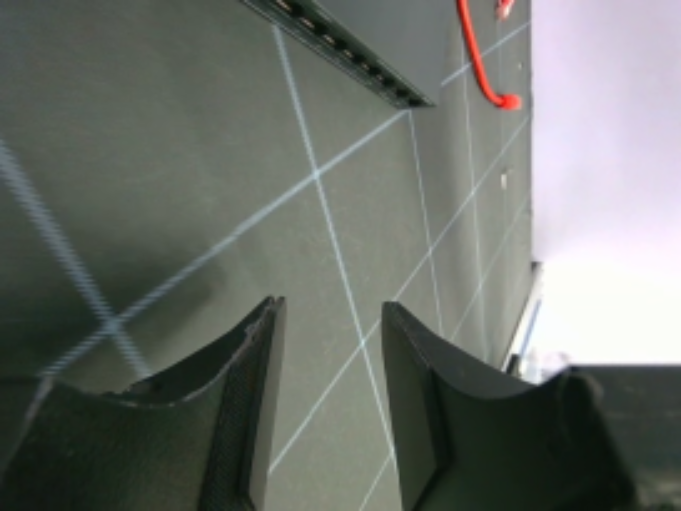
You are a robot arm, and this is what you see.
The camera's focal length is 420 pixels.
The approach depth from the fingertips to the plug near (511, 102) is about 30.7 centimetres.
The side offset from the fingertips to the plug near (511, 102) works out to 17.8 centimetres to the right.
